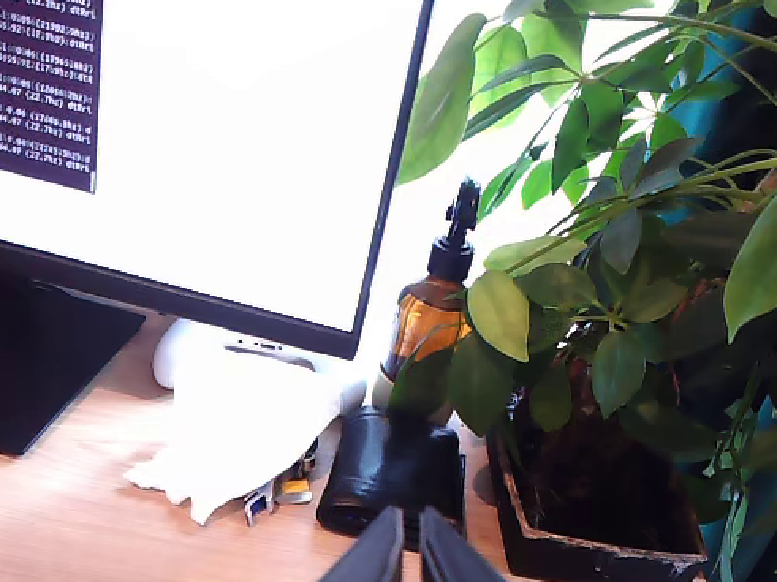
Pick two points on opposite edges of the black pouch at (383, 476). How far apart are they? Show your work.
Actual size: about 9.1 cm
Edge pixels: (332, 464), (463, 495)
Size in the image = sqrt((463 - 332)^2 + (495 - 464)^2) = 135 px
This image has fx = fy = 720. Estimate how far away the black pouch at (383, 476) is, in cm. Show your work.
Distance from the camera = focal length * actual size / size in the image = 720 * 9.1 / 135 = 48.5 cm
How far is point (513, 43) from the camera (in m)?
0.387
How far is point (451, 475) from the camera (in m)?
0.501
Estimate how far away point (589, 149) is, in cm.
47.7
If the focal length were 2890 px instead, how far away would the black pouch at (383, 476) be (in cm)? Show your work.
Distance from the camera = focal length * actual size / size in the image = 2890 * 9.1 / 135 = 194.8 cm
